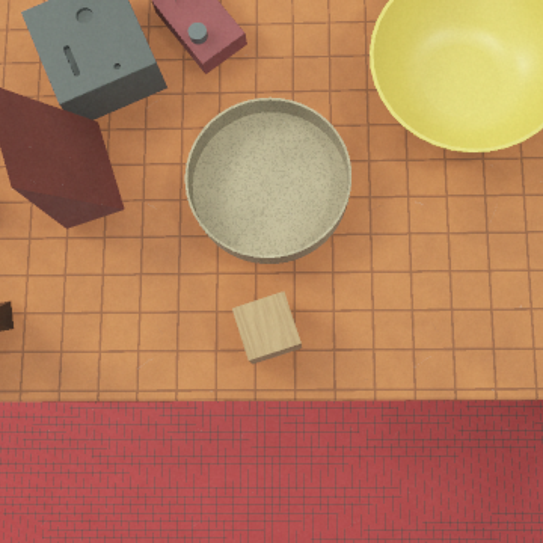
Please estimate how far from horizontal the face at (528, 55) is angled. 43 degrees
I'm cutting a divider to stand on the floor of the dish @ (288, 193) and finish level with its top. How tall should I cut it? 2.6 centimeters
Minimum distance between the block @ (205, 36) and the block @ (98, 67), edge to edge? 1.9 centimeters
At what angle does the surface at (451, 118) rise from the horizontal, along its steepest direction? 7 degrees
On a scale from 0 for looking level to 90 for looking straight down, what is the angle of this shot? 79 degrees
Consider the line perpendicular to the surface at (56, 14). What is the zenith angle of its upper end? 0 degrees
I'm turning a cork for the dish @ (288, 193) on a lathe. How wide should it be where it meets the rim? 13.9 centimeters
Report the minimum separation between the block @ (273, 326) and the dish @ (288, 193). 3.2 centimeters
